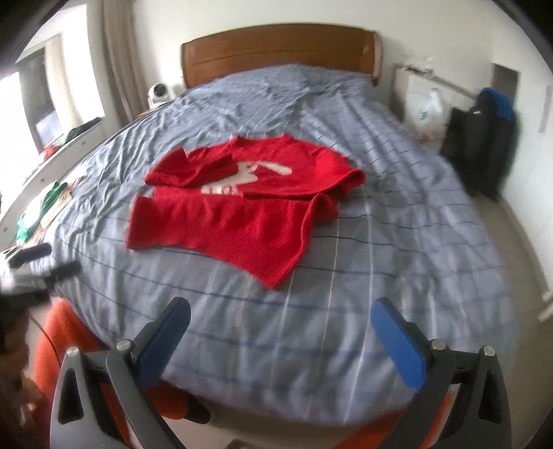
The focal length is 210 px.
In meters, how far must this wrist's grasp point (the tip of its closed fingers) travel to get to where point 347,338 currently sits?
0.129

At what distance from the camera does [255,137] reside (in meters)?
0.527

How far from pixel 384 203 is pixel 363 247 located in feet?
0.411

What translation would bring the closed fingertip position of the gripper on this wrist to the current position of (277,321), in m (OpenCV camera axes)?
(-0.004, 0.056, 0.094)

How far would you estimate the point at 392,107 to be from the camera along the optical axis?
144.1 centimetres

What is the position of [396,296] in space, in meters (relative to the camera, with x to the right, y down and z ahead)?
(0.142, 0.072, 0.223)

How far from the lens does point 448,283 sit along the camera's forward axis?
221 millimetres

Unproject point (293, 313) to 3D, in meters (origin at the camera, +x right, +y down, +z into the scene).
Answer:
(0.016, 0.085, 0.227)

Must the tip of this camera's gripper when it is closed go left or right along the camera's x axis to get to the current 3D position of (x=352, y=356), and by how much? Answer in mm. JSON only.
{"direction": "right", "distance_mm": 78}

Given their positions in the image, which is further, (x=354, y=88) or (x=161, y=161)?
(x=354, y=88)

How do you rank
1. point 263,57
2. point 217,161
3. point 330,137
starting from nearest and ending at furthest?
point 217,161, point 330,137, point 263,57

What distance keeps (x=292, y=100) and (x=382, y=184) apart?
0.771 m

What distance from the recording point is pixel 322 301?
0.233 metres

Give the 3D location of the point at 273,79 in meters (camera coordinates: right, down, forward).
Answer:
(-0.040, -1.064, 1.147)

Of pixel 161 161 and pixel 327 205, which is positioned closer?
pixel 327 205

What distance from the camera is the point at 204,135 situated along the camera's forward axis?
1.945 feet

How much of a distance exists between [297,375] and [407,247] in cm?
23.2

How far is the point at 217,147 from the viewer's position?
0.502 meters

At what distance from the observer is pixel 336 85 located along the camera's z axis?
1.109 m

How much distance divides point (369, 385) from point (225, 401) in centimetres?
17.4

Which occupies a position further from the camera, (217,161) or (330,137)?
(330,137)

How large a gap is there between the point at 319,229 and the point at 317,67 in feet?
5.258

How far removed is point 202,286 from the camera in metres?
0.250

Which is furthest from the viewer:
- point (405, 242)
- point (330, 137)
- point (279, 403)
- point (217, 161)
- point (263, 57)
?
point (263, 57)

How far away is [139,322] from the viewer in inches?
9.19

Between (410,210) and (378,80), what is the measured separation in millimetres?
1814

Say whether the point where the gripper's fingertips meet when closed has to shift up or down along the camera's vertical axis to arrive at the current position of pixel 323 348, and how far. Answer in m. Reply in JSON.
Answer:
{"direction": "down", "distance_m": 0.084}
